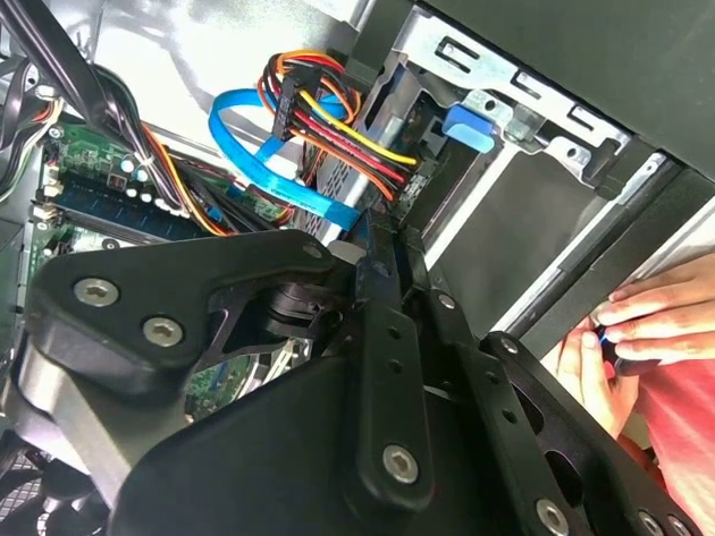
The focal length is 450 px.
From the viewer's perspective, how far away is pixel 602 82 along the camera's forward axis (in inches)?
4.89

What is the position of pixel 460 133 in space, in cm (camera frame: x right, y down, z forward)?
(3.3, -4.3, 14.3)

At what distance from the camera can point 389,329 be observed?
0.094 m

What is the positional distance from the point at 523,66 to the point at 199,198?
0.191 m

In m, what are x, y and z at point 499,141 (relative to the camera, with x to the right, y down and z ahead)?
(0.049, -0.044, 0.154)

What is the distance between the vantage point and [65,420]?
71 mm

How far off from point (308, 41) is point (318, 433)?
25.6cm

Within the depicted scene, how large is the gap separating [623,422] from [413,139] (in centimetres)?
46.7

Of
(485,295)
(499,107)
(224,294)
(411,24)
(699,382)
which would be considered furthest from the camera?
(699,382)

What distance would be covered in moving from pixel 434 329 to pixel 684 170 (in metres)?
0.103

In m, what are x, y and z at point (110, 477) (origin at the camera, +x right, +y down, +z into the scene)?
(-0.036, 0.031, 0.065)

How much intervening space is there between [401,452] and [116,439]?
0.138 feet

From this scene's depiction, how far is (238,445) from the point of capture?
0.065 metres

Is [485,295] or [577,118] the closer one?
[577,118]

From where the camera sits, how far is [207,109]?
0.288m

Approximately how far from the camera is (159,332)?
0.072 metres

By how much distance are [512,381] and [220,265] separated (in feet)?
0.255

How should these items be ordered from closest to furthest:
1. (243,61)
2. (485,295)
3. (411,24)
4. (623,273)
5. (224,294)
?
1. (224,294)
2. (411,24)
3. (623,273)
4. (485,295)
5. (243,61)

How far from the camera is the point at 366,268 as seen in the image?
0.122 meters

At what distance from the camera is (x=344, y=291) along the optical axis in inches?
4.68

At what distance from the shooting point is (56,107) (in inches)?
9.56

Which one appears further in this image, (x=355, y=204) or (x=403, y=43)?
(x=355, y=204)

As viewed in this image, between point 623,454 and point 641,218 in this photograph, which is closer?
point 623,454
